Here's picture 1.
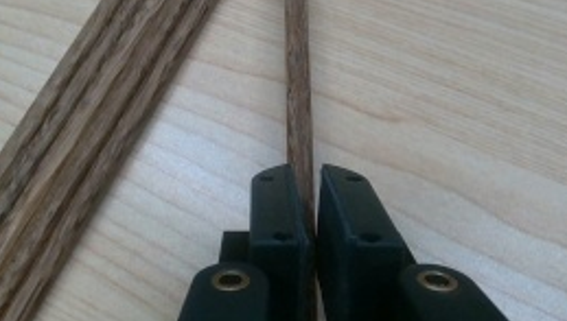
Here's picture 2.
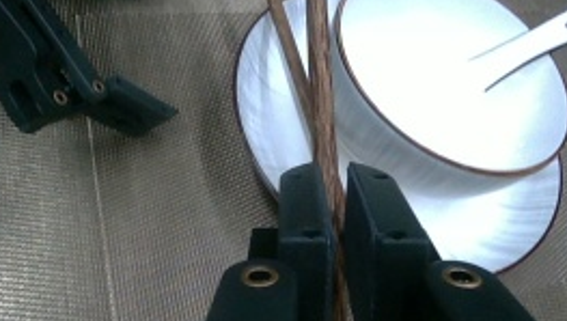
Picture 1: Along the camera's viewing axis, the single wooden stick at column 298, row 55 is 0.141 m out.
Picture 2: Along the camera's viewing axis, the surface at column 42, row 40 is 0.161 m out.
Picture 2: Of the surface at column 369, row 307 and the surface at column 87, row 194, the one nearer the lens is the surface at column 369, row 307.
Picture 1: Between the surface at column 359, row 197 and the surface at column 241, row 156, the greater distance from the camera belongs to the surface at column 241, row 156.
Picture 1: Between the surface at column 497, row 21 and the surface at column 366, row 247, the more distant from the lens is the surface at column 497, row 21.
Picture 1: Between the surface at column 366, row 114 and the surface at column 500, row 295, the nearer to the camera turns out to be the surface at column 500, row 295.
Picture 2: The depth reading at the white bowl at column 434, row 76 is 0.231 m.
